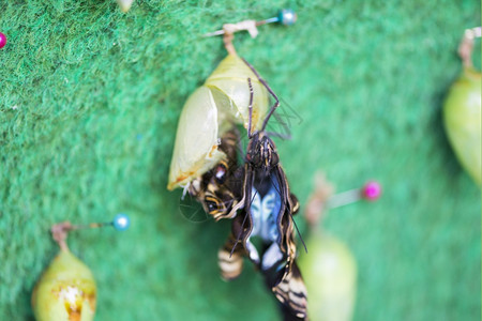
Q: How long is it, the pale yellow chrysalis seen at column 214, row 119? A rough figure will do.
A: 32 millimeters
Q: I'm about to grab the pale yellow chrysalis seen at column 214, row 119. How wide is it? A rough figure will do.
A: 16 millimeters
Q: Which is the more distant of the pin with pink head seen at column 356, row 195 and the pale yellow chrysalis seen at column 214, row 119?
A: the pin with pink head
